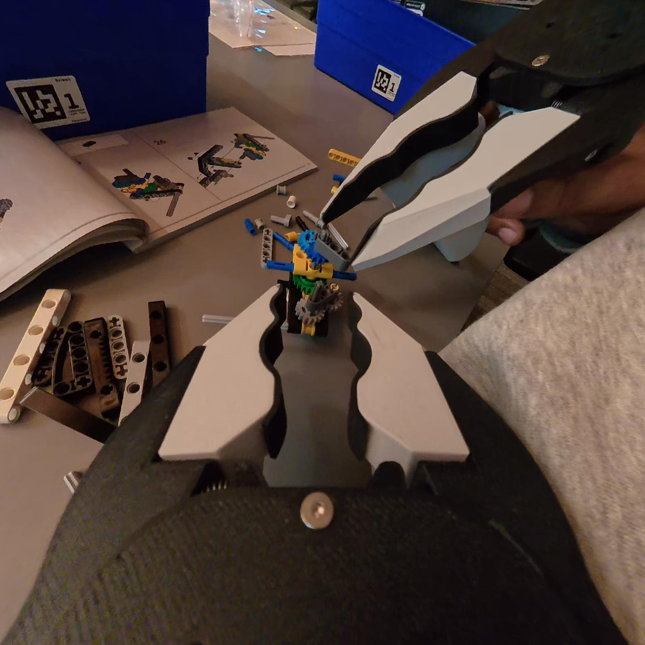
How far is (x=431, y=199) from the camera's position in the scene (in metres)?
0.121

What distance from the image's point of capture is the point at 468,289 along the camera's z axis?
248 millimetres

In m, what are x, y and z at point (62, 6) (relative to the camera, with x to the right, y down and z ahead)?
(-0.159, -0.194, 0.169)

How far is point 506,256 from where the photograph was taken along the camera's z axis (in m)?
0.304

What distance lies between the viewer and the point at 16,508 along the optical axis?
11.1cm

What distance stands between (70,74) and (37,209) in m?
0.121

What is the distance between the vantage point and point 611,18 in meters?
0.111

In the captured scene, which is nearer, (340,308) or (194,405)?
(194,405)

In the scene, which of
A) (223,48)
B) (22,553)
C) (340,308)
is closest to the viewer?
(22,553)

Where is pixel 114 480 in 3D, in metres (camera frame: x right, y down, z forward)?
(-0.043, 0.033, 0.059)

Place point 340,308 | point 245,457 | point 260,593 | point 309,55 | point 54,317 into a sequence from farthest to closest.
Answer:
point 309,55, point 340,308, point 54,317, point 245,457, point 260,593

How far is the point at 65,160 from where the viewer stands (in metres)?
0.176

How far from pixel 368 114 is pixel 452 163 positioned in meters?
0.311

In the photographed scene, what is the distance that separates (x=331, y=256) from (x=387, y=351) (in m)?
0.072

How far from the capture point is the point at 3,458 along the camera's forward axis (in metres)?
0.118

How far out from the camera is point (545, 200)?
14.1 centimetres

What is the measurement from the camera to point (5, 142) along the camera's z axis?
0.166m

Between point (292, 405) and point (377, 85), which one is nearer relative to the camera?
point (292, 405)

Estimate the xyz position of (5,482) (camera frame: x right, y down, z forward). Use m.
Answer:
(-0.128, 0.065, 0.114)

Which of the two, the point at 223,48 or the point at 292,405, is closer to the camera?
the point at 292,405

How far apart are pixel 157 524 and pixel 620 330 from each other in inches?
6.02

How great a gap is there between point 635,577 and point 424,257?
0.746 ft

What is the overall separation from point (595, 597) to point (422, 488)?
29mm
